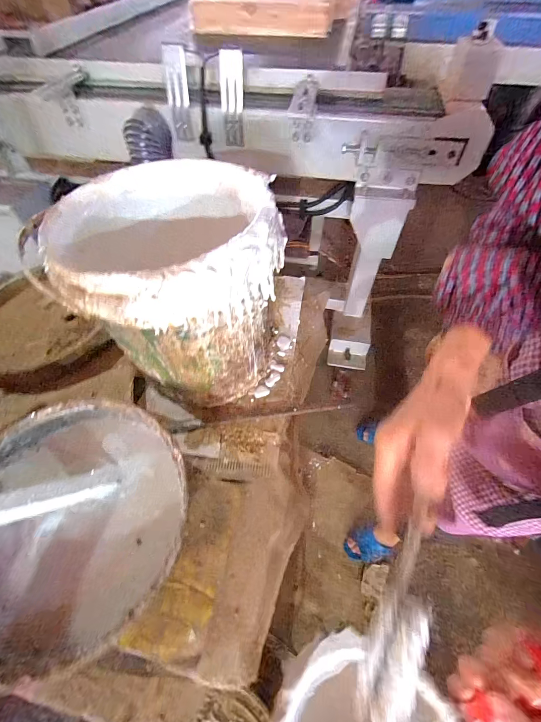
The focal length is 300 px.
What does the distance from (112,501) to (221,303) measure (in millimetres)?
283

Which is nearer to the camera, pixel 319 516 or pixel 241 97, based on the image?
pixel 241 97

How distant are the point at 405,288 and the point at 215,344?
1412 mm

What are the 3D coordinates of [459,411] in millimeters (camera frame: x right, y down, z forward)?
(154, 41, 248)

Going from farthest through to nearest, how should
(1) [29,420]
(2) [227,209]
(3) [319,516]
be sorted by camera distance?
1. (3) [319,516]
2. (2) [227,209]
3. (1) [29,420]

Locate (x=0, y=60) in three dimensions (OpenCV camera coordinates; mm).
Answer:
(-714, -794, 803)

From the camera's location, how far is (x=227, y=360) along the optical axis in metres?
0.417

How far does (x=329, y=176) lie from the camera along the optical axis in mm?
836

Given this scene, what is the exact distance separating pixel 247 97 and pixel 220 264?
727 mm

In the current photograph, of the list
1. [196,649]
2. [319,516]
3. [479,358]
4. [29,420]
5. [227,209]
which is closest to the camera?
[479,358]

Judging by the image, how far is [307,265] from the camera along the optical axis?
4.580 feet

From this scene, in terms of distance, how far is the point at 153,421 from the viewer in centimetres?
39.3

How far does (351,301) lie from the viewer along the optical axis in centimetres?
122.7

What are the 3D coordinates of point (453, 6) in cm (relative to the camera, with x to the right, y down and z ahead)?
(79.1, -153.5, 131.5)

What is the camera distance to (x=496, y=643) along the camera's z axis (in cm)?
27.8

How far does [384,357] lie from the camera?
1.344 metres

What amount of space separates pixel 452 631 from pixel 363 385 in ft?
2.549

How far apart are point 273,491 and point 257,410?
0.397ft

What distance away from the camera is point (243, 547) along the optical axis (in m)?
0.382

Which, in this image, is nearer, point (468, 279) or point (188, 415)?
point (468, 279)

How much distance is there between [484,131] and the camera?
68.2 centimetres

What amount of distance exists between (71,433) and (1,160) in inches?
41.10

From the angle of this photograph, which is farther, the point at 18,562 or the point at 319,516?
the point at 319,516
